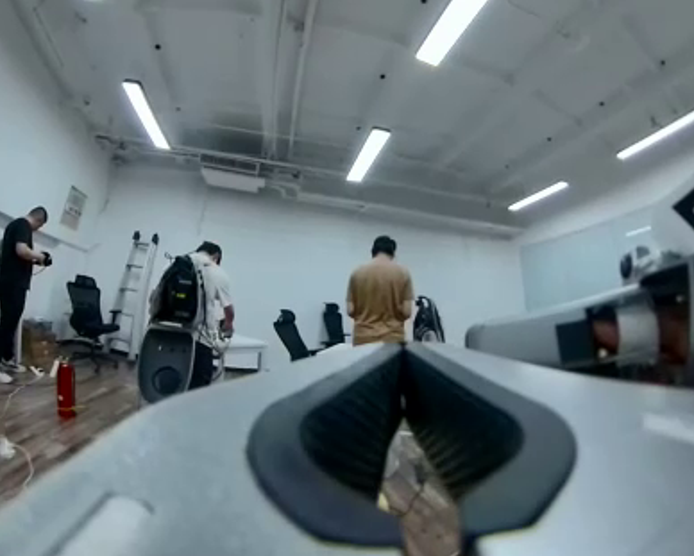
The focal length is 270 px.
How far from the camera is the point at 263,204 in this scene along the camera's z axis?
3962mm

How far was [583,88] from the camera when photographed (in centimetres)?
188.7

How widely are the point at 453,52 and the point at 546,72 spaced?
1.070 m

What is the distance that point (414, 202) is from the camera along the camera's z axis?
4.311 metres

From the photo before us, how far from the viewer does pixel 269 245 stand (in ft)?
12.914

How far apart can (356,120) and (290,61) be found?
122.2 centimetres

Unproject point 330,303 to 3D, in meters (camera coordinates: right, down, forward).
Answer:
(-0.245, 0.363, 3.986)

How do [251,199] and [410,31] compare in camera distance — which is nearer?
[410,31]

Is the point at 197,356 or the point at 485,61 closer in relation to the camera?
the point at 197,356

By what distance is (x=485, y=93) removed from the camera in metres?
2.370

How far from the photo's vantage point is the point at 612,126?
2.257m

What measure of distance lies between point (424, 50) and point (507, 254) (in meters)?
4.702

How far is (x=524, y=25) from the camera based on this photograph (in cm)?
139.9

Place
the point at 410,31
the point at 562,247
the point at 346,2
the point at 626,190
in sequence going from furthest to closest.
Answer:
the point at 562,247
the point at 626,190
the point at 410,31
the point at 346,2

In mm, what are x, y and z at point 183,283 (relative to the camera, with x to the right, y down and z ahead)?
(-958, 64, 1523)

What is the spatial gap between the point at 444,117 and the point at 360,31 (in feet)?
5.365

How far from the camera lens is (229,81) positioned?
2.335 m

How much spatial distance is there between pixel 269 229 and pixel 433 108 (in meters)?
2.873

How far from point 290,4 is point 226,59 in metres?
0.938

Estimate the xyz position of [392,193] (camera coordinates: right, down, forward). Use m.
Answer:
(0.744, -1.379, 4.241)

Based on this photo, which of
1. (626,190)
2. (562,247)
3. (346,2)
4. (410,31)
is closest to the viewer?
(346,2)

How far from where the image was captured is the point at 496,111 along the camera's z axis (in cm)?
254.1

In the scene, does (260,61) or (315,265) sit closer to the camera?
(260,61)
